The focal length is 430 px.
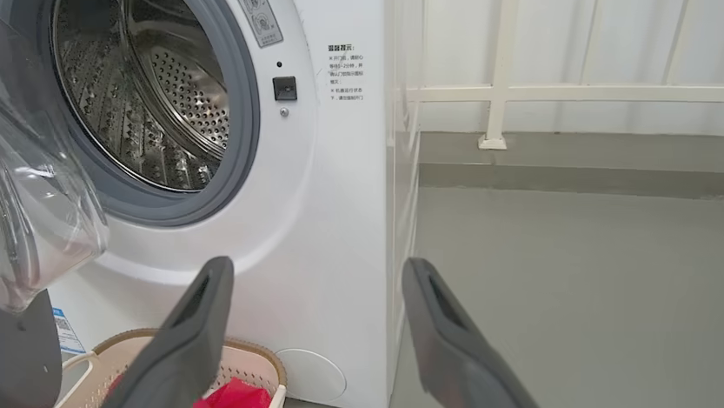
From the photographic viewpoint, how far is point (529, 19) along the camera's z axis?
131.5cm

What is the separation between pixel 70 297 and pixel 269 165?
438 mm

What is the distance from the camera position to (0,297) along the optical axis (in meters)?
0.243

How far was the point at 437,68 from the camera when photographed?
140.5 cm

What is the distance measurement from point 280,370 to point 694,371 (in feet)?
2.125

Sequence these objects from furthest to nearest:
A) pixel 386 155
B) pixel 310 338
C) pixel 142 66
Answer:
1. pixel 142 66
2. pixel 310 338
3. pixel 386 155

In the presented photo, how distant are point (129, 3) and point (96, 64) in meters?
0.140

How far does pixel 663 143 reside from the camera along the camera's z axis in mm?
1318

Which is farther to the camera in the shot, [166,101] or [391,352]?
[166,101]

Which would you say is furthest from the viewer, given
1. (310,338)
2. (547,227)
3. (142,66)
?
(547,227)

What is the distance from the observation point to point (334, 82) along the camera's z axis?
390mm

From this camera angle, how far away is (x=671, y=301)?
84.7 cm

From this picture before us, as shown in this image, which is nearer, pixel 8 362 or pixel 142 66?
pixel 8 362

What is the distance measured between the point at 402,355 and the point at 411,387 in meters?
0.054

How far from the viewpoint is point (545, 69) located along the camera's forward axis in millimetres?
1363

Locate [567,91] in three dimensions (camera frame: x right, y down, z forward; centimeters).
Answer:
(56.3, -31.0, 129.3)

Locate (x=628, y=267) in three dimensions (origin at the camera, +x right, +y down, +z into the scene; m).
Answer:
(0.544, 0.133, 0.941)

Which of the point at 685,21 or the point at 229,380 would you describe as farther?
the point at 685,21

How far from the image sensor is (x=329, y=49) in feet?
1.241

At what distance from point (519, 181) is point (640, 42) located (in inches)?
19.42

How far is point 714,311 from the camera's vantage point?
82.1cm

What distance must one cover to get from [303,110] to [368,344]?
298 millimetres

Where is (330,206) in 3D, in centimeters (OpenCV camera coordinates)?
(-3.5, 0.3, 45.0)
